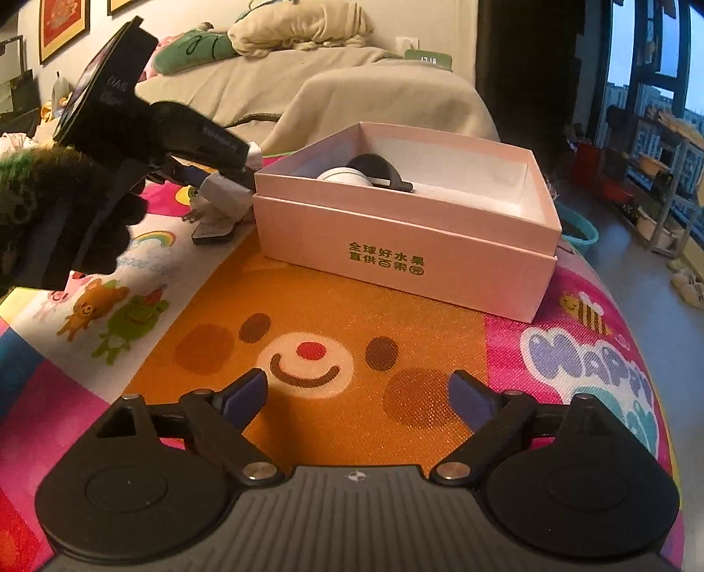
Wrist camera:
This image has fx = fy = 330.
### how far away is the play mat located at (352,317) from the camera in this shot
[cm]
19.8 cm from the camera.

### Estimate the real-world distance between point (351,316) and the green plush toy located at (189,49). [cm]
Looks like 127.0 cm.

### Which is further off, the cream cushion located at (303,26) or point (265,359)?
The farther one is the cream cushion located at (303,26).

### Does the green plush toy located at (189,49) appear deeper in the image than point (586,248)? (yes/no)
no

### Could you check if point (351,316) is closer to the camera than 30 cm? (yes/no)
yes

